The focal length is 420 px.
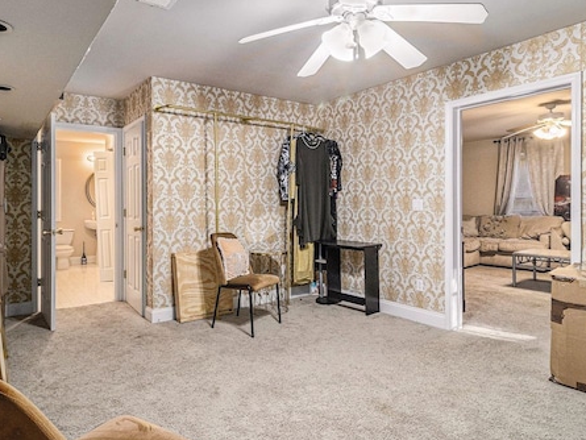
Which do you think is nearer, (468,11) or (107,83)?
(468,11)

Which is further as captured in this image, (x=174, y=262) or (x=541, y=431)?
(x=174, y=262)

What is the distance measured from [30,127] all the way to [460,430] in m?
4.11

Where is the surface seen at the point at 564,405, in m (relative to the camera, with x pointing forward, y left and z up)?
(2.51, -1.53, -1.05)

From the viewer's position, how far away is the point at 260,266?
15.5 feet

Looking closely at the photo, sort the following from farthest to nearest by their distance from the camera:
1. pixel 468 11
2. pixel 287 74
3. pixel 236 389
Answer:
pixel 287 74
pixel 236 389
pixel 468 11

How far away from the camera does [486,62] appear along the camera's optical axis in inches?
144

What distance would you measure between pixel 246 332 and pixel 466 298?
2.82m

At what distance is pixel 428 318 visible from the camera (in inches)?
162

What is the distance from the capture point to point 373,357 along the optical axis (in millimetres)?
3209

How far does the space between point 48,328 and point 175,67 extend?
269 cm

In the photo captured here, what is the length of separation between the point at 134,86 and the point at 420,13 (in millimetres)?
3103

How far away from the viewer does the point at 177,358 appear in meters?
3.13

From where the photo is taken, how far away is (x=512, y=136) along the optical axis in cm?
828

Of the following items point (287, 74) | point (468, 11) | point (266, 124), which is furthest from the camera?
point (266, 124)

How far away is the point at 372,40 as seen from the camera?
2.43m

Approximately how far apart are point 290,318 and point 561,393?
2.30 metres

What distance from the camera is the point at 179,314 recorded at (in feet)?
13.4

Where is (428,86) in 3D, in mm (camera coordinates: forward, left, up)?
(4094, -1290, 1285)

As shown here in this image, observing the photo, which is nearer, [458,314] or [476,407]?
[476,407]

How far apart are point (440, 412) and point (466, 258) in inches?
211

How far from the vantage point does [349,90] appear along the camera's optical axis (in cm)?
472

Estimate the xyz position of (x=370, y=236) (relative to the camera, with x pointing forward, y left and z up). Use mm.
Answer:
(4745, -851, -178)
